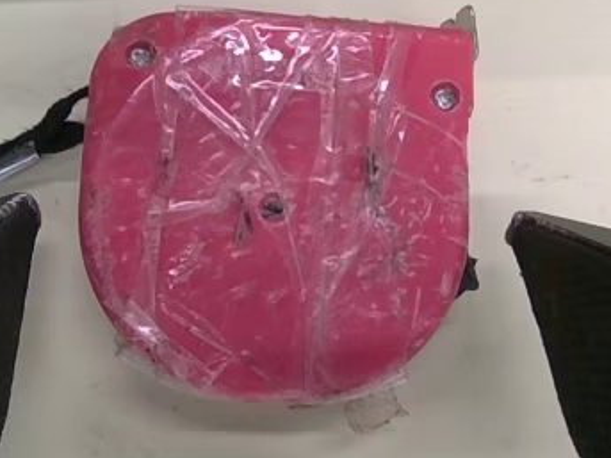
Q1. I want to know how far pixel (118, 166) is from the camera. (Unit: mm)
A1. About 90 mm.

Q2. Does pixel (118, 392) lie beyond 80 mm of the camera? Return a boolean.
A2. True

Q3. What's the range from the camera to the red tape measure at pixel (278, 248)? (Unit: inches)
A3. I'd estimate 3.6 in.

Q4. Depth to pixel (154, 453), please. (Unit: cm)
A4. Approximately 10.5 cm.

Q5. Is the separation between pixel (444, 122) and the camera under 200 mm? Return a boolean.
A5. True

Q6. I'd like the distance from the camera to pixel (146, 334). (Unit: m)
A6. Around 0.090 m.

